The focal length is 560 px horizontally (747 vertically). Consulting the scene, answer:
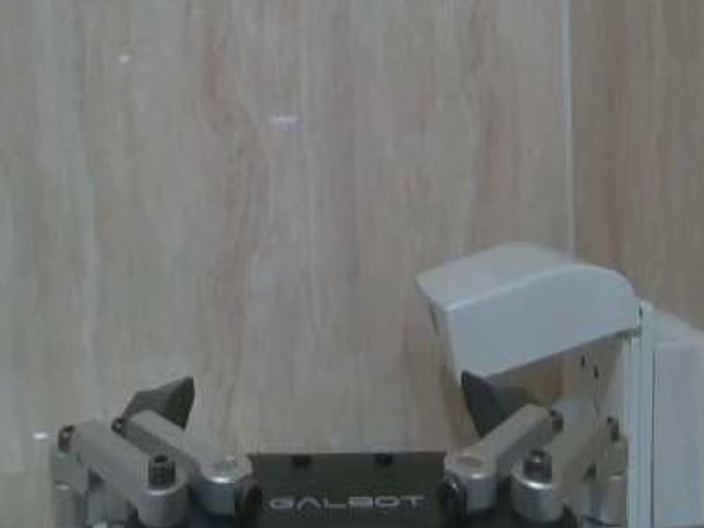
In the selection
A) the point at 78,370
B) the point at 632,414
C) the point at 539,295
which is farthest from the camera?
the point at 78,370

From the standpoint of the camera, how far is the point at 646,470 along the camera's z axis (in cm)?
33.4

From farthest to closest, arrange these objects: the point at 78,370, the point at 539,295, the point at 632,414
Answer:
the point at 78,370
the point at 632,414
the point at 539,295

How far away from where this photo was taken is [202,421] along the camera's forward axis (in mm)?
411

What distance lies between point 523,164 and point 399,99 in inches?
3.95

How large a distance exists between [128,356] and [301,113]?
0.614 ft

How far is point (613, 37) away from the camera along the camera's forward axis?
1.409 feet

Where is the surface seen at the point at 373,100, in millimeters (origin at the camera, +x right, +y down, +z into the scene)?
(16, -92, 420)

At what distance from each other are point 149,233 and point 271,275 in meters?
0.10

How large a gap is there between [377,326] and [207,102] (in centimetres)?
17.8

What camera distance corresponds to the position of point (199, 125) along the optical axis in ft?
1.35

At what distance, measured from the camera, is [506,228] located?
16.86 inches

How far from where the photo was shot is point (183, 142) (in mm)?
411

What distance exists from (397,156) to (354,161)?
3.2 cm

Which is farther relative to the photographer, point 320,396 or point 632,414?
point 320,396

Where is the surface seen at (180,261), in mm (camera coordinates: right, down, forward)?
(-128, -2, 411)

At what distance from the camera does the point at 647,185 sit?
0.40 m

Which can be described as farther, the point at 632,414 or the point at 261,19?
the point at 261,19

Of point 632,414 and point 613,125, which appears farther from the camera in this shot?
point 613,125

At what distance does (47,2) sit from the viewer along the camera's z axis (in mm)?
403

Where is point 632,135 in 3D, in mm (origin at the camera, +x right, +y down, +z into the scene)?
(199, -69, 412)

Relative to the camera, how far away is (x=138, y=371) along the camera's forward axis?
1.342 feet

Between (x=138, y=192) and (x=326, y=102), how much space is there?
15.0cm
